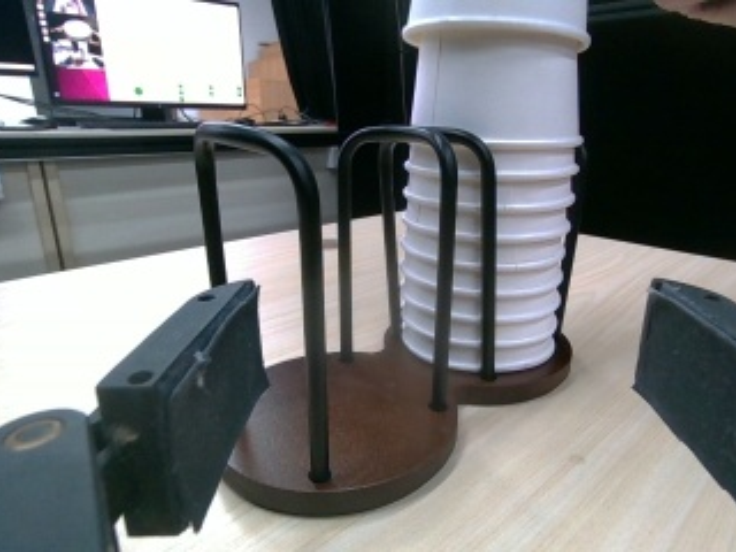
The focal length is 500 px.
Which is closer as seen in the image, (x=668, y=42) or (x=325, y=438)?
(x=325, y=438)

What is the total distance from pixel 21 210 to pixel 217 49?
0.84 meters

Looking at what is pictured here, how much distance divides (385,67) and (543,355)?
3.698ft

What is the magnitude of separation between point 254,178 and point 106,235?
0.48m

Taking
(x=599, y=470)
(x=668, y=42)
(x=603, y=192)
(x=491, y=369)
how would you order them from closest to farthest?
(x=599, y=470), (x=491, y=369), (x=668, y=42), (x=603, y=192)

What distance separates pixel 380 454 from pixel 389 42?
118.8 cm

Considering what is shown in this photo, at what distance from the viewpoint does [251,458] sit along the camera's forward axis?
18.8cm

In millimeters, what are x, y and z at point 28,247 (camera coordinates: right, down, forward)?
(-826, -70, 1259)

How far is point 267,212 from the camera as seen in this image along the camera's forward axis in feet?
5.64

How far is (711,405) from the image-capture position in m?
0.07

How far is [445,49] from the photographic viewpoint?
0.21 m

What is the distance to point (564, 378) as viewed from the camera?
0.25 meters

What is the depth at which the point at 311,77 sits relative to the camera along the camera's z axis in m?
2.00

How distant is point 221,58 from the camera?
1.73 m

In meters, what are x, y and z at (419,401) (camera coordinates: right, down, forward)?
(0.024, 0.056, 0.223)

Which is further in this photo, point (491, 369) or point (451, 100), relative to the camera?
point (491, 369)

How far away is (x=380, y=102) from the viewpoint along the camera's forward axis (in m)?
1.27

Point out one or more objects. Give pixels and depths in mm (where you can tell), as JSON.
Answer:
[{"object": "monitor", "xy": [143, 54], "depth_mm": 1569}, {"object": "brown two-ring cup holder", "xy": [357, 433]}]
